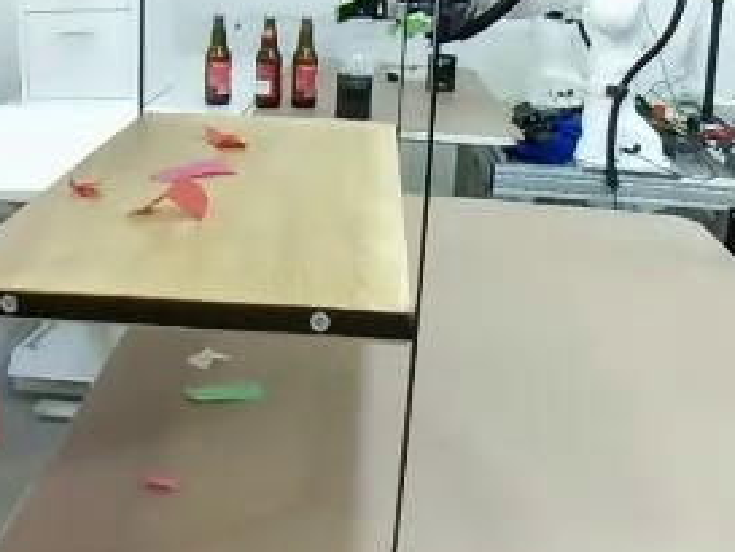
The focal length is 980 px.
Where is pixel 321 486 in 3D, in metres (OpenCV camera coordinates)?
(-0.026, 0.121, 0.556)

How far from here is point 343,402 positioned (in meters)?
0.657

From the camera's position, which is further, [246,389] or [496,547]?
[246,389]

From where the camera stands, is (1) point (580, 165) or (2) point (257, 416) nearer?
(2) point (257, 416)

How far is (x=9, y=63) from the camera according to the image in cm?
264.3

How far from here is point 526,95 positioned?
2.919 metres

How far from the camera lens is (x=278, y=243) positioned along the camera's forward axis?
1.468ft

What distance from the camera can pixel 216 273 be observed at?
407 millimetres

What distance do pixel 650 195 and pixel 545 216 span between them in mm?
1078

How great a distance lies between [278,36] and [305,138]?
1.784m

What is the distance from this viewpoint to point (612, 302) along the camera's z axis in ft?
2.868

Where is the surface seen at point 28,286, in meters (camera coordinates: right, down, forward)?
(-0.138, 0.003, 0.382)

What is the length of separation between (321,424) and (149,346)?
6.83 inches

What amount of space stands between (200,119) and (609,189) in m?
1.553

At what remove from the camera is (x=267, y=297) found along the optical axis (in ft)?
1.263

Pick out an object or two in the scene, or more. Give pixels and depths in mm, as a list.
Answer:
- shelf (211, 232): 458 mm

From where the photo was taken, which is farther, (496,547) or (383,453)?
(383,453)

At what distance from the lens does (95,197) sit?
0.501 metres
